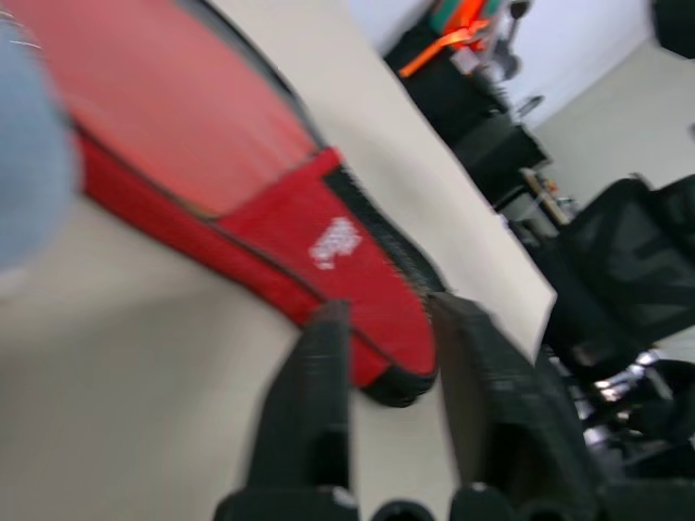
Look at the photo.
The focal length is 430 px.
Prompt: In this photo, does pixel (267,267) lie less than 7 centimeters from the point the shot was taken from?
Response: no

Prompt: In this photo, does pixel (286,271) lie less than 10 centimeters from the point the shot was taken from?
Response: no

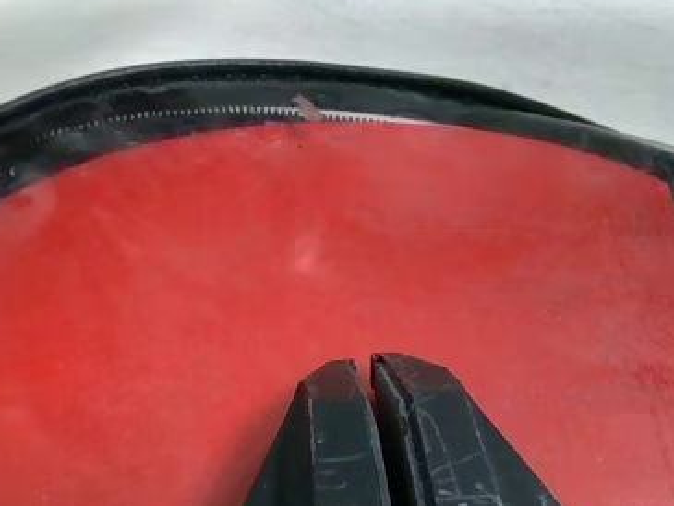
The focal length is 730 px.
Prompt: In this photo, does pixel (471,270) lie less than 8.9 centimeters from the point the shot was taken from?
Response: no

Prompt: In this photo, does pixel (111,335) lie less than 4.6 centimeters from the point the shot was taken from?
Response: no

